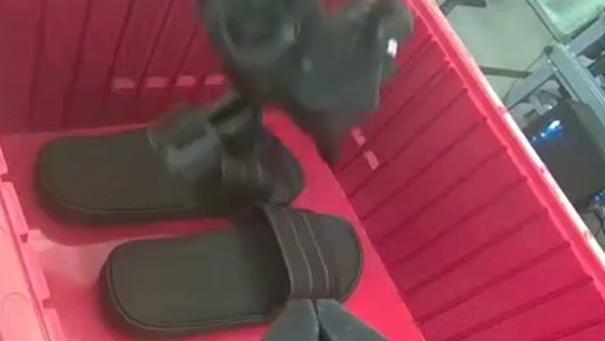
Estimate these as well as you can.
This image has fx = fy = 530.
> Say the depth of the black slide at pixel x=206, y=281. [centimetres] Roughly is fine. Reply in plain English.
The camera is separated from the black slide at pixel x=206, y=281 by 46 centimetres.
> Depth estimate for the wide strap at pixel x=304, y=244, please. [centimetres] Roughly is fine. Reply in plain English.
The wide strap at pixel x=304, y=244 appears at a camera distance of 49 centimetres.
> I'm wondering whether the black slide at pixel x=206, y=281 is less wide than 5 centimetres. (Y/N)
N
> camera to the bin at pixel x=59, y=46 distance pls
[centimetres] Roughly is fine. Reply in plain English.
The distance between the lens and the bin at pixel x=59, y=46 is 41 centimetres.
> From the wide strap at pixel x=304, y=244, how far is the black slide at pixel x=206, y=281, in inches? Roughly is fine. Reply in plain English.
The distance separating the wide strap at pixel x=304, y=244 and the black slide at pixel x=206, y=281 is roughly 4 inches.
